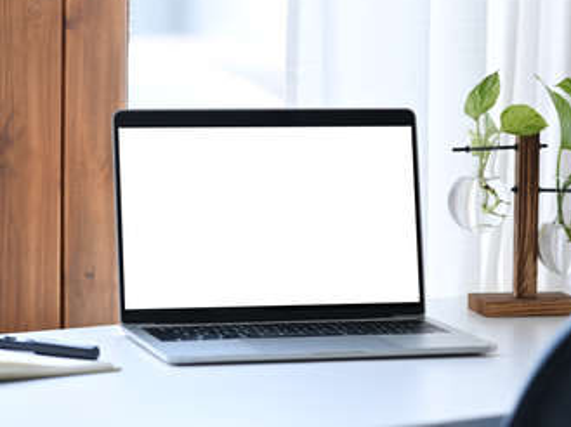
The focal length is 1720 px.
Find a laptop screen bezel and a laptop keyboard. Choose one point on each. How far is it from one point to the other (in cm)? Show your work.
Laptop screen bezel: at (266, 120), depth ~ 165.1 cm
Laptop keyboard: at (287, 330), depth ~ 159.9 cm
Offset across the image ~ 19.9 cm
Depth offset = 165.1 - 159.9 = 5.2 cm
Total distance = sqrt(offset across the image**2 + depth offset**2) = sqrt(19.9**2 + 5.2**2) = 20.6 cm
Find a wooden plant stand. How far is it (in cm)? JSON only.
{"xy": [525, 249], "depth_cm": 176.2}
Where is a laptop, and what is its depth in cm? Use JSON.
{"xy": [273, 235], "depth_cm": 164.3}
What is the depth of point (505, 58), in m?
2.033
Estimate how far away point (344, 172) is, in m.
1.668
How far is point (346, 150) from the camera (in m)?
1.670
